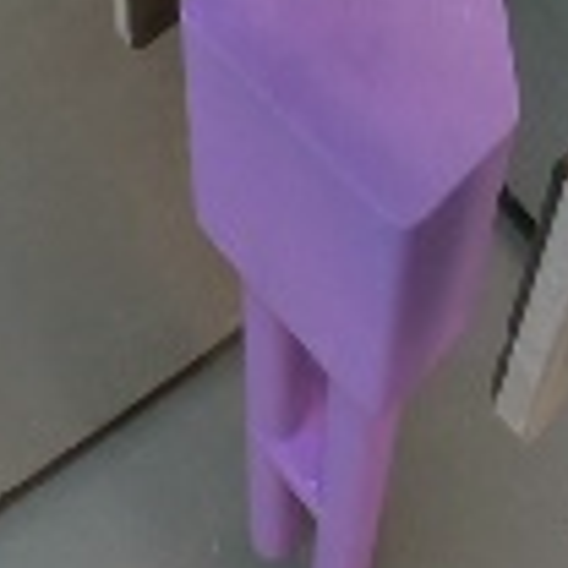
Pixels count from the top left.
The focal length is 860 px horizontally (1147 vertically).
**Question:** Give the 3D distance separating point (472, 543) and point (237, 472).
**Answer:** About 75 mm apart.

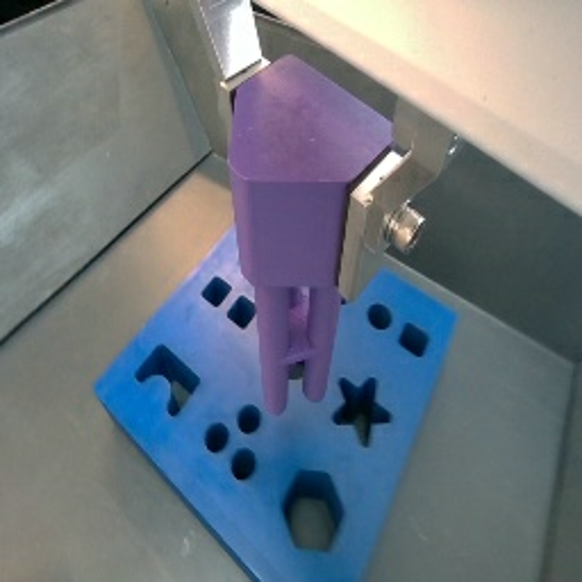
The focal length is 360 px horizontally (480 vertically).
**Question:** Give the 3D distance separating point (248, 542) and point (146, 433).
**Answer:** About 100 mm apart.

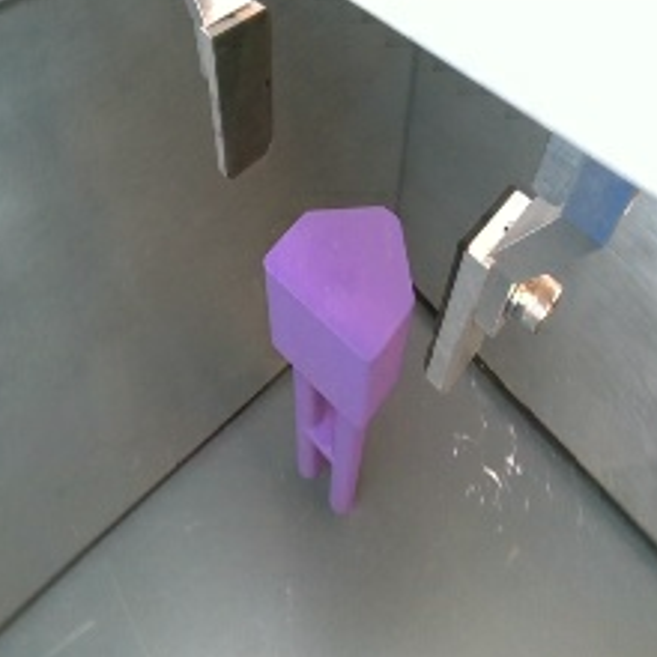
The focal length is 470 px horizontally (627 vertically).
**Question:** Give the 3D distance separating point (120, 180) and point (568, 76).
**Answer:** About 247 mm apart.

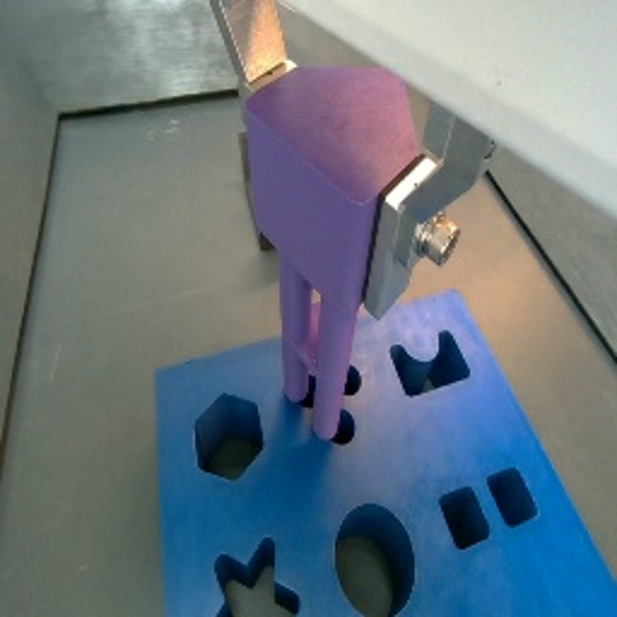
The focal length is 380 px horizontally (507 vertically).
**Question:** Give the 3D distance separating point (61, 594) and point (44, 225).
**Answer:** About 270 mm apart.

